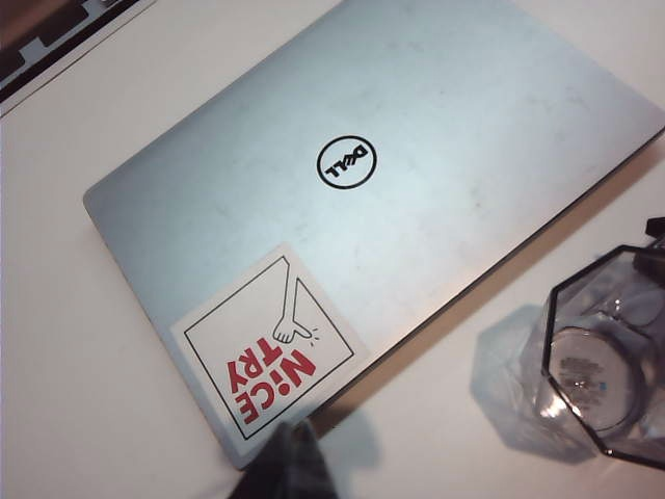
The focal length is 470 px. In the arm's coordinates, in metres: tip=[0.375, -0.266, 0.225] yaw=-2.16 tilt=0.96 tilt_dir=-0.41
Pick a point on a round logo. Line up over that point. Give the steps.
Round logo: pixel (347, 160)
Spot straight below the gripper: (402, 459)
Error right in the image: about -0.026 m
Error up in the image: about 0.179 m
Image right, in the arm's axes = (cos(yaw), sin(yaw)) = (cos(-2.16), sin(-2.16)) = (-0.556, -0.831)
Image up, in the arm's axes = (-sin(yaw), cos(yaw)) = (0.831, -0.556)
Move = error right * image right + error up * image up = -0.026 * (-0.556, -0.831) + 0.179 * (0.831, -0.556) = (0.163, -0.078) m
Goal = tip + move = (0.375, -0.266) + (0.163, -0.078) = (0.538, -0.344) m
Distance to move = sqrt(0.163^2 + (-0.078)^2) = 0.181 m
Lined up before the move (within 0.02 m)? 0.181 >= 0.02, so no
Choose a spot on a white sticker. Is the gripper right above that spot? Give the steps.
White sticker: pixel (268, 347)
Spot straight below the gripper: (402, 459)
Error right in the image: about -0.074 m
Error up in the image: about 0.058 m
Image right, in the arm's axes = (cos(yaw), sin(yaw)) = (cos(-2.16), sin(-2.16)) = (-0.556, -0.831)
Image up, in the arm's axes = (-sin(yaw), cos(yaw)) = (0.831, -0.556)
Move = error right * image right + error up * image up = -0.074 * (-0.556, -0.831) + 0.058 * (0.831, -0.556) = (0.089, 0.029) m
Goal = tip + move = (0.375, -0.266) + (0.089, 0.029) = (0.464, -0.237) m
Distance to move = sqrt(0.089^2 + 0.029^2) = 0.094 m
Lined up (within 0.02 m)? 0.094 >= 0.02, so no
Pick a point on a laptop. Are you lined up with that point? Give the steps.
Laptop: pixel (310, 215)
Spot straight below the gripper: (402, 459)
Error right in the image: about -0.051 m
Error up in the image: about 0.141 m
Image right, in the arm's axes = (cos(yaw), sin(yaw)) = (cos(-2.16), sin(-2.16)) = (-0.556, -0.831)
Image up, in the arm's axes = (-sin(yaw), cos(yaw)) = (0.831, -0.556)
Move = error right * image right + error up * image up = -0.051 * (-0.556, -0.831) + 0.141 * (0.831, -0.556) = (0.146, -0.036) m
Goal = tip + move = (0.375, -0.266) + (0.146, -0.036) = (0.521, -0.302) m
Distance to move = sqrt(0.146^2 + (-0.036)^2) = 0.150 m
Lined up (within 0.02 m)? 0.150 >= 0.02, so no
